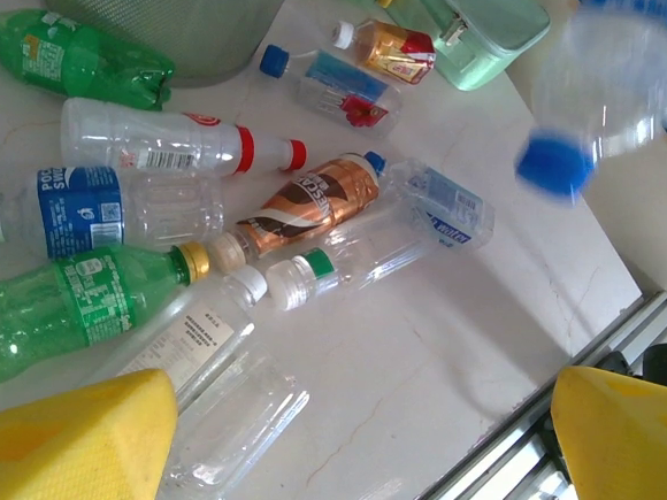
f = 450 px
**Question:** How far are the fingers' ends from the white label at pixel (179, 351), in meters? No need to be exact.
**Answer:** about 0.23m

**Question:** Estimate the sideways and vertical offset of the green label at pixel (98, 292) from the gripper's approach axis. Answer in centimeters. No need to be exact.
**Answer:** 16cm left; 9cm down

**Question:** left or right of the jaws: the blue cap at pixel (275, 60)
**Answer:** left

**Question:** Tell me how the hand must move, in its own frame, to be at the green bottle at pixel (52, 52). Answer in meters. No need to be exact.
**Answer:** 0.23m left; 0.04m up; 0.29m forward

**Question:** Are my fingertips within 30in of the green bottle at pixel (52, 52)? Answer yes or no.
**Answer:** yes

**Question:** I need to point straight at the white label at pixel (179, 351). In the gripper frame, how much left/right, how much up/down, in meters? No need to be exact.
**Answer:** 0.12m left; 0.13m down

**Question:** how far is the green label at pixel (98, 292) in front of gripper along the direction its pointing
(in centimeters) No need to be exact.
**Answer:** about 16cm

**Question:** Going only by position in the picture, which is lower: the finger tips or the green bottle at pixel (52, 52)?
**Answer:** the finger tips

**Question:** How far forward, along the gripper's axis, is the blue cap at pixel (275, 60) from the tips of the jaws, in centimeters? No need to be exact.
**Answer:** about 43cm

